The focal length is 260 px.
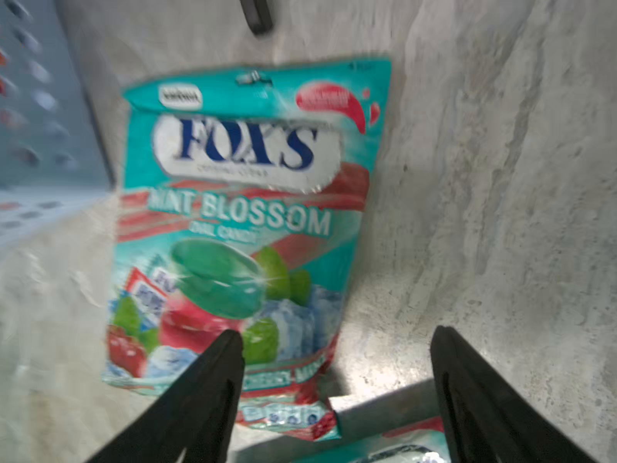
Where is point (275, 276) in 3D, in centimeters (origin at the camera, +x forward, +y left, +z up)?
(12.6, 1.5, -2.0)

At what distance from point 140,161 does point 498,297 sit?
0.190m

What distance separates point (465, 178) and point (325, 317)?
0.303 ft

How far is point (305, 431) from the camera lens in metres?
0.127

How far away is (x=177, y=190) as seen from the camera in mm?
136

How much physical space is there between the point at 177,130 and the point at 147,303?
85 millimetres

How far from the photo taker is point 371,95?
0.115 meters

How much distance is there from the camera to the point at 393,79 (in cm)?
12.7

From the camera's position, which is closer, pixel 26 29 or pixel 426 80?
pixel 426 80

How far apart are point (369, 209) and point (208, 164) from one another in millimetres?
83

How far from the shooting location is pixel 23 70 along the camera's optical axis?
13.8 centimetres

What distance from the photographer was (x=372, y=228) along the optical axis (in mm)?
130

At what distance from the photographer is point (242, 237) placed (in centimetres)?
12.7

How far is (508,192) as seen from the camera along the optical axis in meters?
0.116

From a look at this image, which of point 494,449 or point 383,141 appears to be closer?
point 494,449

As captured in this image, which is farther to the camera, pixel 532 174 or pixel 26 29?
pixel 26 29

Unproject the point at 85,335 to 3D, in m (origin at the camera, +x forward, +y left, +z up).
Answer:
(0.171, 0.137, -0.059)
